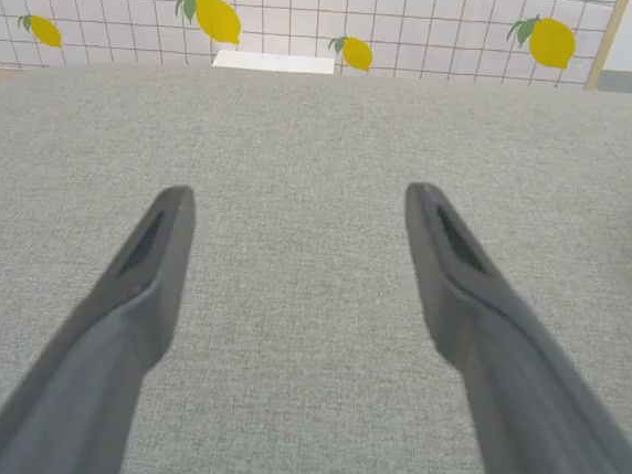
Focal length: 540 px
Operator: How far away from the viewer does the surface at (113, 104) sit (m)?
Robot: 0.403 m
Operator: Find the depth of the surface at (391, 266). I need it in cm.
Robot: 28.8 cm
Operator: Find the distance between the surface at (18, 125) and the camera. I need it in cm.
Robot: 38.4 cm
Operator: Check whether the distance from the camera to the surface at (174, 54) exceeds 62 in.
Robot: no
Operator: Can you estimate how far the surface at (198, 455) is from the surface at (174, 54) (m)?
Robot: 0.871 m
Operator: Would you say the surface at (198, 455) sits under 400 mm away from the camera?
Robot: yes
